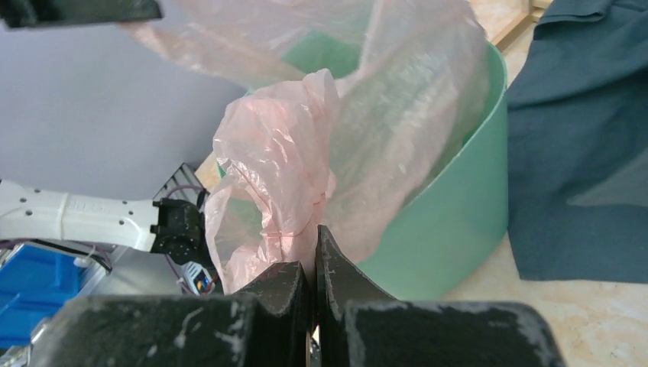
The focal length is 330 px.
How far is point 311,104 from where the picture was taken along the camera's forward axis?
0.125 meters

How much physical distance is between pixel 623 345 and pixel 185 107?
0.825 meters

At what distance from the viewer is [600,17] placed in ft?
1.307

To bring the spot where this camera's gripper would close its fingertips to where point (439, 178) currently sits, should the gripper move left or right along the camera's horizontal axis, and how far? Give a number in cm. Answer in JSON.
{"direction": "right", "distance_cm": 7.4}

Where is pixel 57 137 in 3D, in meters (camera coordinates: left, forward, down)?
(0.527, 0.645, -0.096)

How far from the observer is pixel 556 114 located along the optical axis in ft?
1.371

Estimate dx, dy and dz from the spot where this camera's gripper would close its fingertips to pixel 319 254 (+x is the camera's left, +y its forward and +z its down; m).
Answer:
(-0.002, -0.041, 0.002)

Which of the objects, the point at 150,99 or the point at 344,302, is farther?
the point at 150,99

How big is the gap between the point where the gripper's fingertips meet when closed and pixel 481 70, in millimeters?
151

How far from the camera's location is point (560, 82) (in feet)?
1.366

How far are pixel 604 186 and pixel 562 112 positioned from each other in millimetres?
227

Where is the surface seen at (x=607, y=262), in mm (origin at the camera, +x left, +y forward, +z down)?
(-288, 332, 78)

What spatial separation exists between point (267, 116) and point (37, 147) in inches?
29.25

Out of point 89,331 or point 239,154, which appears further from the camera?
point 239,154

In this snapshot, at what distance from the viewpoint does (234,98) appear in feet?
2.710

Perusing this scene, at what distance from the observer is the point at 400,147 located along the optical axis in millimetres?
183

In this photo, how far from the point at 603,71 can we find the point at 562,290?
0.844ft

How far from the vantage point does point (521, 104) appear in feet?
1.444

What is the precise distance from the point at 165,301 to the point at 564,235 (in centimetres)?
43.3

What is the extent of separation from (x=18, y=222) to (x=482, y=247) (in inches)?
21.73

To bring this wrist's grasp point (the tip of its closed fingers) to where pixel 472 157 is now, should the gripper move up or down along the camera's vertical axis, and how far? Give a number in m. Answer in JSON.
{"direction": "up", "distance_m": 0.038}

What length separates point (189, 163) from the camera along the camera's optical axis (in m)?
0.837

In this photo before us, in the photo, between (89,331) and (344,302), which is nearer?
(89,331)

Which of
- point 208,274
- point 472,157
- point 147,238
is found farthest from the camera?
point 208,274

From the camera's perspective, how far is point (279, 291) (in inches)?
3.03

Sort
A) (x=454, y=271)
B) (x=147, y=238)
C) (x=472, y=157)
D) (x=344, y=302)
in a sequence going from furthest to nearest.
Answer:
(x=147, y=238) → (x=454, y=271) → (x=472, y=157) → (x=344, y=302)

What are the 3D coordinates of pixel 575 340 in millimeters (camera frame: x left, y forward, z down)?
(-248, 321, 152)
